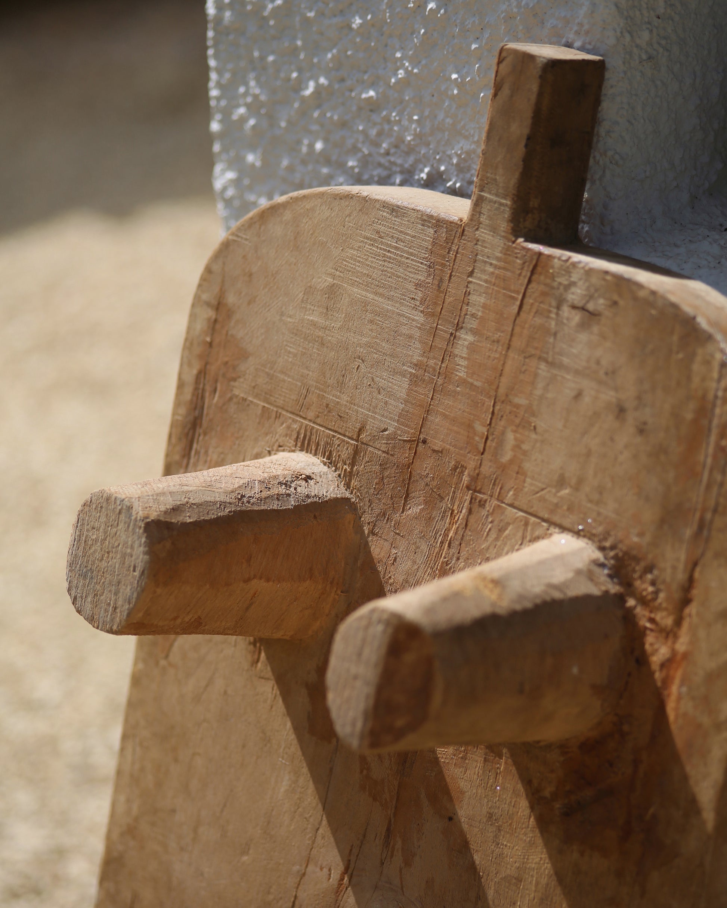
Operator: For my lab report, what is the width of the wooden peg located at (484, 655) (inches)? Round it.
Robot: approximately 2 inches
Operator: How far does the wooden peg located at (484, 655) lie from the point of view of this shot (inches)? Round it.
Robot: approximately 15 inches
